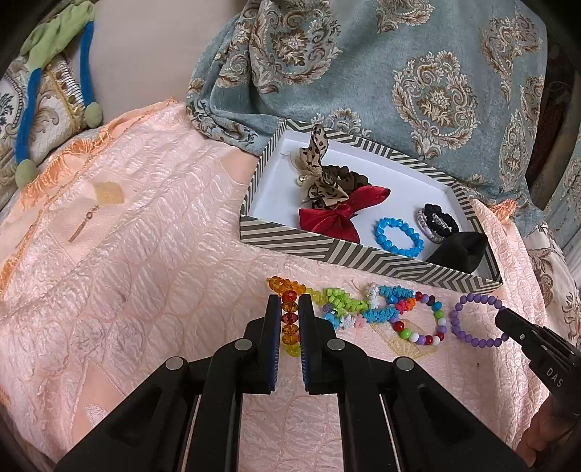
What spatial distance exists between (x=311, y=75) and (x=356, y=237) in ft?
1.024

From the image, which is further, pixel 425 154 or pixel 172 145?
pixel 425 154

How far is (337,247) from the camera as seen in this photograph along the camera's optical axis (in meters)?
0.180

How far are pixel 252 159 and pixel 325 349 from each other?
0.281m

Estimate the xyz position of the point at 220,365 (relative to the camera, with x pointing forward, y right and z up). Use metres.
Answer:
(0.064, -0.023, -0.041)

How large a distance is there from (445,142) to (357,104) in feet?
0.657

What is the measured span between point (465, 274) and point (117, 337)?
0.311 m

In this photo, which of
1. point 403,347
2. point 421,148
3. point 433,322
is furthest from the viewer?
point 421,148

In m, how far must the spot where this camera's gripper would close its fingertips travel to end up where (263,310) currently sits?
0.035

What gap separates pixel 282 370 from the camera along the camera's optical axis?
131 mm

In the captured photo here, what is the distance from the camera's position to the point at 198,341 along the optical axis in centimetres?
13.1

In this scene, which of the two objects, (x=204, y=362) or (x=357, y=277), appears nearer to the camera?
(x=204, y=362)

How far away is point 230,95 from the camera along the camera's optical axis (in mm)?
318

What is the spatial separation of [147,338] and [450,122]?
55.9 cm

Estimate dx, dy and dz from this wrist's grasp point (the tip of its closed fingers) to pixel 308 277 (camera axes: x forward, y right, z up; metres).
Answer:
(0.055, 0.015, 0.007)

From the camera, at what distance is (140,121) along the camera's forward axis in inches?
12.03

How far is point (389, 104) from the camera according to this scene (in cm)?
32.2

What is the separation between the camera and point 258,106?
0.344 meters

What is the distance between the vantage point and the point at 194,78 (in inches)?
11.38

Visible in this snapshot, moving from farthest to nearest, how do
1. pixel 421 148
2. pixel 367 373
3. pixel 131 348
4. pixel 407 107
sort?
pixel 421 148, pixel 407 107, pixel 131 348, pixel 367 373

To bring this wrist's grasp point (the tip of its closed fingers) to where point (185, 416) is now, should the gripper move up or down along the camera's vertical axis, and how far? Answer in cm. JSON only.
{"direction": "down", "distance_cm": 2.0}

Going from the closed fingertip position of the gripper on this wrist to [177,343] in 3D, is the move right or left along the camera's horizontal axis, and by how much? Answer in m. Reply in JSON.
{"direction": "left", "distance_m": 0.076}

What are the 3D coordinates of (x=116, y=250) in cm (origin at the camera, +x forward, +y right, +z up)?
(12.5, -12.6, -0.5)

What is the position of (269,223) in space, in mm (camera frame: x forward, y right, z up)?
(172, -17, 16)

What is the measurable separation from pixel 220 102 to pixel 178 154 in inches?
5.22

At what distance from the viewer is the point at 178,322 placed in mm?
135

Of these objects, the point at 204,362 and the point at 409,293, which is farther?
the point at 409,293
